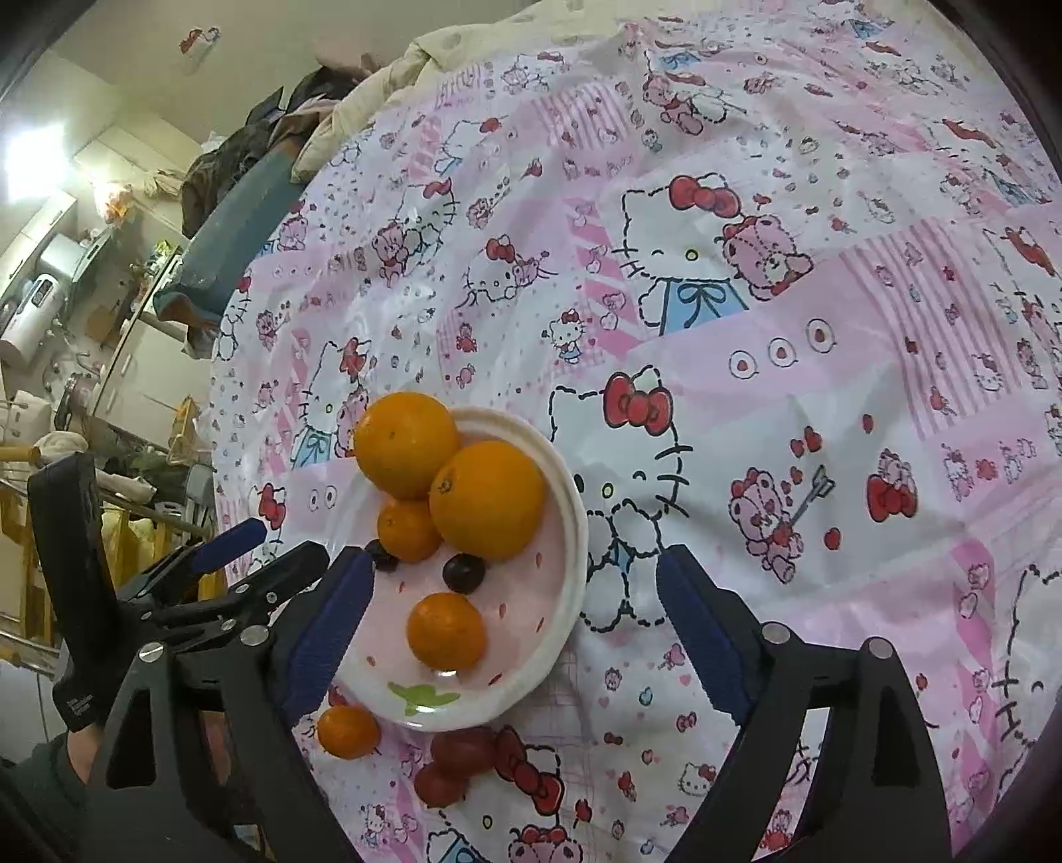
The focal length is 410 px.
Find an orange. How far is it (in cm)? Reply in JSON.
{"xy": [407, 435], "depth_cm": 22.2}
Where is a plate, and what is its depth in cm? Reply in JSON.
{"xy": [529, 597], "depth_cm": 21.0}
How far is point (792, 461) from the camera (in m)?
0.15
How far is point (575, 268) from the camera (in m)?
0.27
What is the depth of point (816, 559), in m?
0.14
